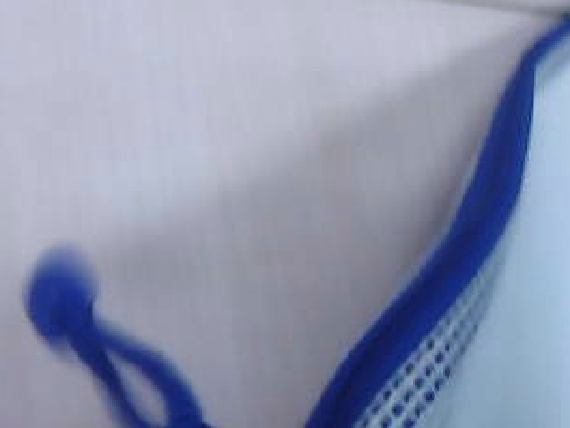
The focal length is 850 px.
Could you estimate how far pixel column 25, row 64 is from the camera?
8.0 inches or so.
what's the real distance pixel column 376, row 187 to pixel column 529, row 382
Straight line: 3.0 inches.
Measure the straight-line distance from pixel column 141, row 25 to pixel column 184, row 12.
It's about 0.5 inches.
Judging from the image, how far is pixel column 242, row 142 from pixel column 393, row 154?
I'd say 2.0 inches.
